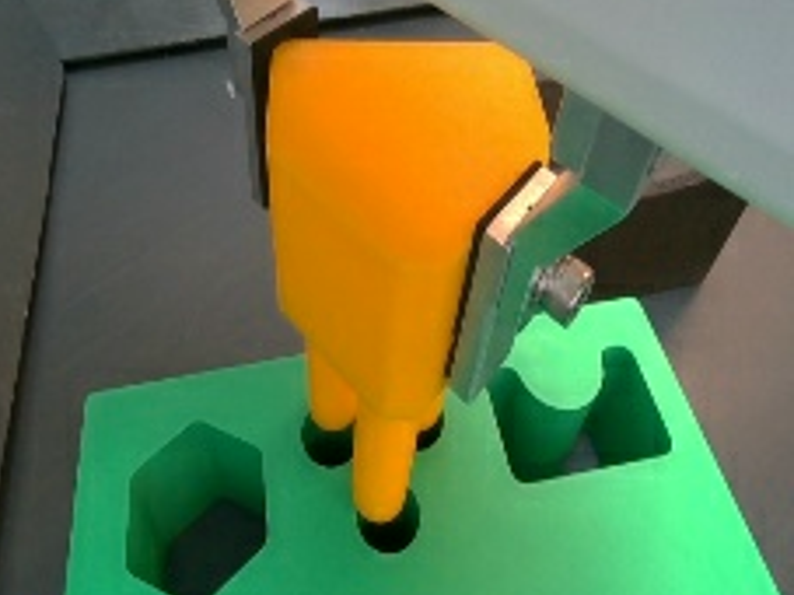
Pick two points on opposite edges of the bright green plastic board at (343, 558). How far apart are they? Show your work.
Real size ≈ 22.8 cm
Opposite edges: (71, 558), (757, 558)
Size in the image = 757 - 71 = 686 px
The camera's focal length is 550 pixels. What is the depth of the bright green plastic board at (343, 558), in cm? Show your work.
Distance from the camera = focal length × real size / size in the image = 550 × 22.8 / 686 = 18.3 cm
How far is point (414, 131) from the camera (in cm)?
12.2
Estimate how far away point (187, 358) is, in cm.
28.1
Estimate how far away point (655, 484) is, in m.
0.191
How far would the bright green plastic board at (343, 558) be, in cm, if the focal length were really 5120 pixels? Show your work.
Distance from the camera = focal length × real size / size in the image = 5120 × 22.8 / 686 = 170.2 cm
